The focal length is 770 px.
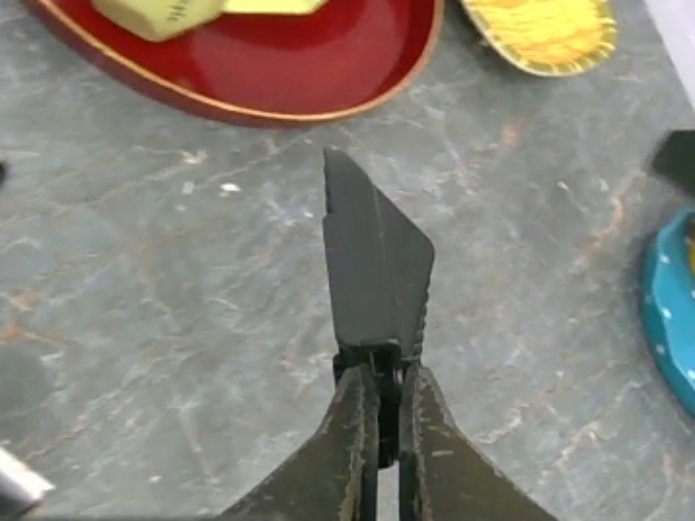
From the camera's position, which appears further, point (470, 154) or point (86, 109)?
point (470, 154)

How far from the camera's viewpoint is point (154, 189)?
39.1 cm

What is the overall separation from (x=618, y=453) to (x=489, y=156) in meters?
0.220

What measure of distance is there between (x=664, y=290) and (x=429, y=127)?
0.717ft

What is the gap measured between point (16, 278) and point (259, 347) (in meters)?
0.116

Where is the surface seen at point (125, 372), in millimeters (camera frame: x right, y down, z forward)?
(-99, 51, 349)

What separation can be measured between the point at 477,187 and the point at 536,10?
7.34 inches

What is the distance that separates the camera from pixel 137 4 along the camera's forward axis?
379 millimetres

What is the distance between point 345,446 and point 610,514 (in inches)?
16.67

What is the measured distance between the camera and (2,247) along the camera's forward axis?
0.343 meters

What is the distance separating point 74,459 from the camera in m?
0.325

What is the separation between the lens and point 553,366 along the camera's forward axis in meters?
0.488

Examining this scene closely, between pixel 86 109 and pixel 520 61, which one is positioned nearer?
pixel 86 109

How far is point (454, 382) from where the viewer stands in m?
0.442

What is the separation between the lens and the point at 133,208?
381mm

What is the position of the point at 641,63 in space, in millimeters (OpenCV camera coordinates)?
(268, -180, 683)

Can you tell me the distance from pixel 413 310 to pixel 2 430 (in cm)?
23.8

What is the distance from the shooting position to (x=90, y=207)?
0.370 metres

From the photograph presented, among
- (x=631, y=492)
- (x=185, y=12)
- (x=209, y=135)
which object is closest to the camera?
(x=185, y=12)

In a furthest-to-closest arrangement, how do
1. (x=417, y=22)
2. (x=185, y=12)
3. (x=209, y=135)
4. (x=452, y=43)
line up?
1. (x=452, y=43)
2. (x=417, y=22)
3. (x=209, y=135)
4. (x=185, y=12)

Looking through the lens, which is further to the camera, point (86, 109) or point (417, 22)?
point (417, 22)

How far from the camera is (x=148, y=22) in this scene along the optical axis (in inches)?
15.28

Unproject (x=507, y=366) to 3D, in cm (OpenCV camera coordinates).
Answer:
(9.9, 6.6, 46.7)
